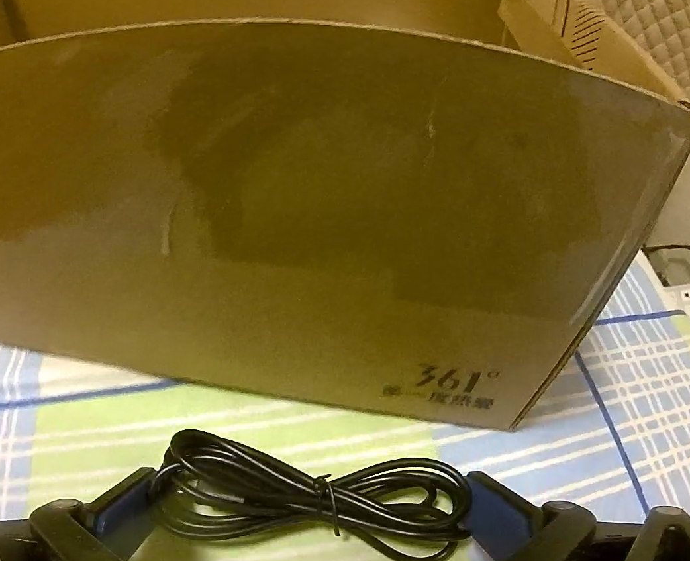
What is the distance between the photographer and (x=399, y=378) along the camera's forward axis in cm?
14.8

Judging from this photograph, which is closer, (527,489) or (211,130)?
(211,130)

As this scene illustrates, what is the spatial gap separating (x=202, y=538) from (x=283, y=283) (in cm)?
7.7

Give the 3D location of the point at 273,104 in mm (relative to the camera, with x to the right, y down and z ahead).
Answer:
(-12, -32, 86)

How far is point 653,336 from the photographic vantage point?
20.6 centimetres

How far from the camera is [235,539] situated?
126 millimetres

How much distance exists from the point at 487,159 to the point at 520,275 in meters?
0.033

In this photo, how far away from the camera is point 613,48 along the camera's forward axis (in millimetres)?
106

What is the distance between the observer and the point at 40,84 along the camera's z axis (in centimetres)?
8.3

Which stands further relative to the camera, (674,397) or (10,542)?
(674,397)

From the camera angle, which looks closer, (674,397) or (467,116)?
(467,116)

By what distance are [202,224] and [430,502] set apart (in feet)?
0.329

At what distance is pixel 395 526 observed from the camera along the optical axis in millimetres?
131

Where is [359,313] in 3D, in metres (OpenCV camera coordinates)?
(0.004, 0.008, 0.128)

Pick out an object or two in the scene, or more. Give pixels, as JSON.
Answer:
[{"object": "bundled black cable", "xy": [314, 497]}]

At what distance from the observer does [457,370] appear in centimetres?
14.1

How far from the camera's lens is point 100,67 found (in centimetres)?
8.0

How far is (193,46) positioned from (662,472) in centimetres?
20.6
